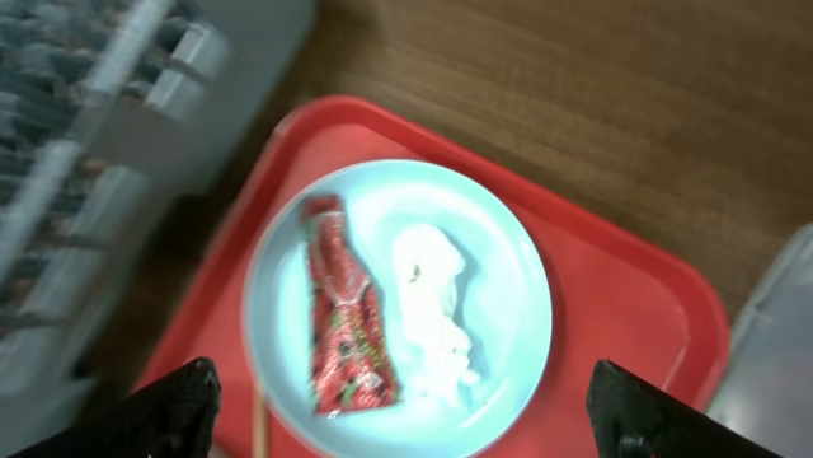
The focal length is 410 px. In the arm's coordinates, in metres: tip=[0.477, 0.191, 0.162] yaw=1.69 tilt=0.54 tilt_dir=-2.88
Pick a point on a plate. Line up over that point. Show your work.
Plate: at (396, 192)
Where the gripper would land: (427, 312)
Error right in the picture ≈ -0.018 m
Error up in the picture ≈ 0.074 m
Picture right, in the arm's axes = (cos(yaw), sin(yaw)) = (cos(1.69), sin(1.69)) = (-0.119, 0.993)
Picture up, in the arm's axes = (-sin(yaw), cos(yaw)) = (-0.993, -0.119)
Move = error right * picture right + error up * picture up = -0.018 * (-0.119, 0.993) + 0.074 * (-0.993, -0.119) = (-0.071, -0.027) m
Target = tip + move = (0.477, 0.191) + (-0.071, -0.027) = (0.406, 0.164) m
Distance to move = sqrt((-0.071)^2 + (-0.027)^2) = 0.076 m
Lined up before the move (within 0.02 m)? 0.076 >= 0.02, so no
